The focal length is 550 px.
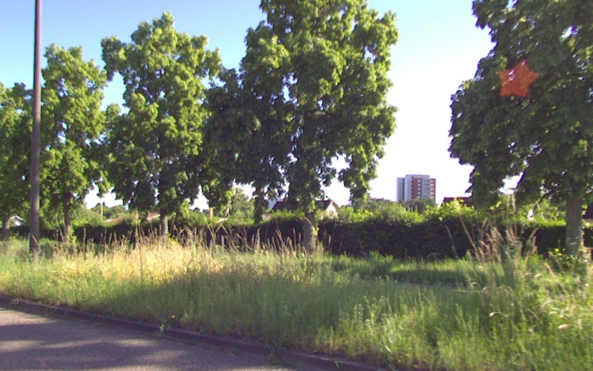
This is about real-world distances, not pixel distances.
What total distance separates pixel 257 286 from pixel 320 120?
60.5 ft

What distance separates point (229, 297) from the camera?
8.00 meters

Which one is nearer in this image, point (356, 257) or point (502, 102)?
point (502, 102)

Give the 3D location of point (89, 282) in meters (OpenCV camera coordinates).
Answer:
(-3.75, 1.70, 9.63)

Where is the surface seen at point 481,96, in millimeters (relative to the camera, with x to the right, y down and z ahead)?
(6132, -2837, 18734)

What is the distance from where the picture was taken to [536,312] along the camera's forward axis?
17.8 ft

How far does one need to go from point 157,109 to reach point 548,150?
68.3ft

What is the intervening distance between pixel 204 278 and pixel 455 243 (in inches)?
747

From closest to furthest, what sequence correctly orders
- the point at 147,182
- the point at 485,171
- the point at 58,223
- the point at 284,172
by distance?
the point at 485,171 → the point at 284,172 → the point at 147,182 → the point at 58,223

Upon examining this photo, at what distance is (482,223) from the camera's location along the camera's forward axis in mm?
24913

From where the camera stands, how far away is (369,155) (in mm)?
28308

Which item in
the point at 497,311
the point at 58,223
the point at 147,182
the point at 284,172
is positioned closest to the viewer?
the point at 497,311

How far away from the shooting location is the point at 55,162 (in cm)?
3840

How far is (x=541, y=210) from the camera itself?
25.4 metres

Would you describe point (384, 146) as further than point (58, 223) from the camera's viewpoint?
No

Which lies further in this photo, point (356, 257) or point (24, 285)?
point (356, 257)

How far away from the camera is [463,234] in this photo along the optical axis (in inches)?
985

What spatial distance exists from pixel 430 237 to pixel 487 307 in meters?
20.7

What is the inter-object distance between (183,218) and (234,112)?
1556cm

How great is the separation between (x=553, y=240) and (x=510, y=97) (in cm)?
757

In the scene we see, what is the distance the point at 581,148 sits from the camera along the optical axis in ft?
53.2

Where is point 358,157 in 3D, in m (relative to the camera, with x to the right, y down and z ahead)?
(2.79, -1.23, 25.19)

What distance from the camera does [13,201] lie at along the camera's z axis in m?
48.3
